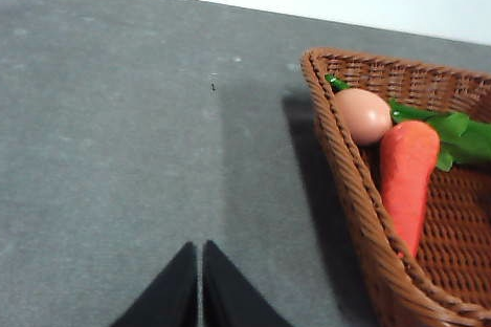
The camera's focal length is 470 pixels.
### If a hook dragged the egg seen at (363,115) horizontally until it lined up with the picture's centre, would it move left or right?
left

### In the camera view, which side of the egg seen at (363,115), left or right, faces toward the gripper?
left

### If a pan meant to centre the basket seen at (350,149) went the wrong way, which edge of the view would the basket seen at (350,149) drift toward, left or right?
right

